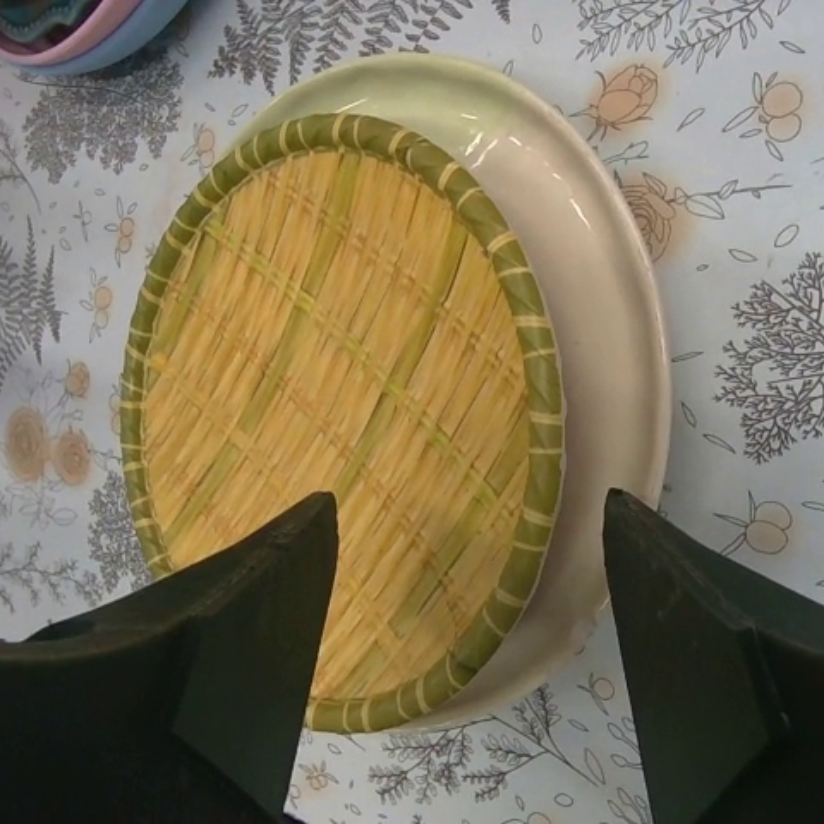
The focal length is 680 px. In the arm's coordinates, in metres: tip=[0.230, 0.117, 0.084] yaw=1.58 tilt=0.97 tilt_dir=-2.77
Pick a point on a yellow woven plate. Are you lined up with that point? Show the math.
Yellow woven plate: at (340, 333)
Where the gripper would land if lowered vertically: (501, 499)
Error right in the picture ≈ -0.061 m
Error up in the picture ≈ 0.046 m
Picture right, in the arm's axes = (cos(yaw), sin(yaw)) = (cos(1.58), sin(1.58)) = (-0.009, 1.000)
Picture up, in the arm's axes = (-sin(yaw), cos(yaw)) = (-1.000, -0.009)
Move = error right × picture right + error up × picture up = -0.061 × (-0.009, 1.000) + 0.046 × (-1.000, -0.009) = (-0.045, -0.061) m
Goal = tip + move = (0.230, 0.117) + (-0.045, -0.061) = (0.185, 0.056) m
Length of the move = √((-0.045)² + (-0.061)²) = 0.076 m
Lined up (within 0.02 m)? 0.076 ≥ 0.02, so no
